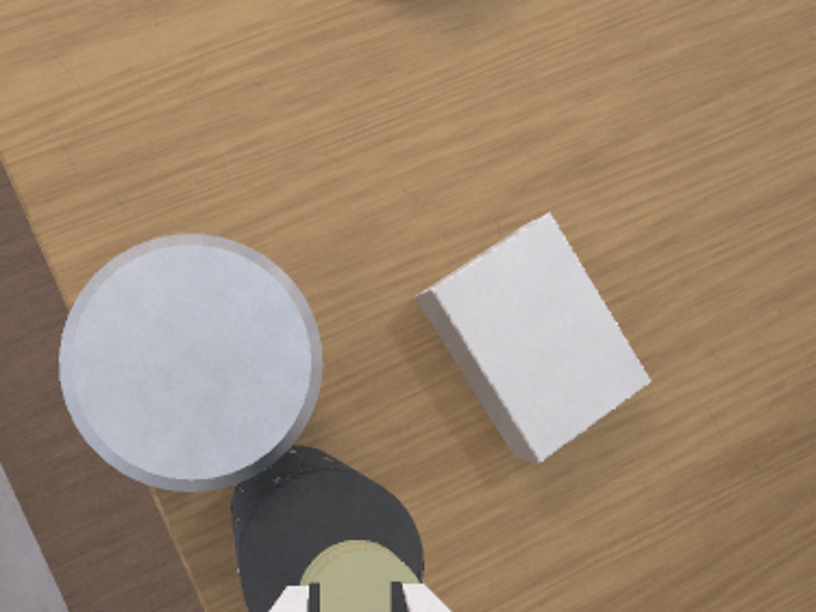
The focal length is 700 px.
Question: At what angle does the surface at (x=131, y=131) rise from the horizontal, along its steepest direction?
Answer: 0 degrees

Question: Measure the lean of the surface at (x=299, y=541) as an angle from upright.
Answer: 27 degrees

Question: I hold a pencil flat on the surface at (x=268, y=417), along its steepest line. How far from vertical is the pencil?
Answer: 90 degrees

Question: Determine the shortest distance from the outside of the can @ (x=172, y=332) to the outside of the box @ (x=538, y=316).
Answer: 6.5 cm

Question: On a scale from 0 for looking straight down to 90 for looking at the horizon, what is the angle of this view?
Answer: 17 degrees

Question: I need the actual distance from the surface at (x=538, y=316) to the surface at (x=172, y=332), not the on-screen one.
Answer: 17.3 cm

